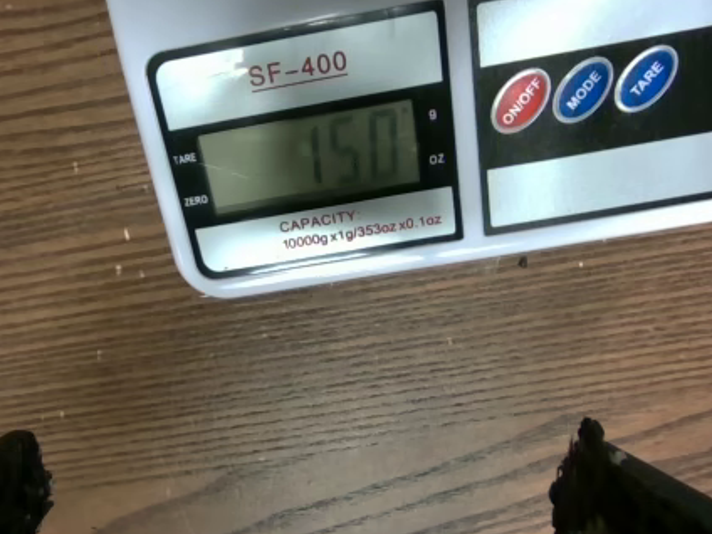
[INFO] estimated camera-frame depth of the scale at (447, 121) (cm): 13.0
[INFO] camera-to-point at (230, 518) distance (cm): 17.4
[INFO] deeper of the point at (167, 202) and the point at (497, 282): point at (497, 282)
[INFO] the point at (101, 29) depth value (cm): 13.8
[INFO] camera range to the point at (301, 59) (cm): 12.4
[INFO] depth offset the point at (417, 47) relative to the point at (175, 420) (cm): -4.1
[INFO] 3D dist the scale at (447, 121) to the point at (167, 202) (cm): 7.1
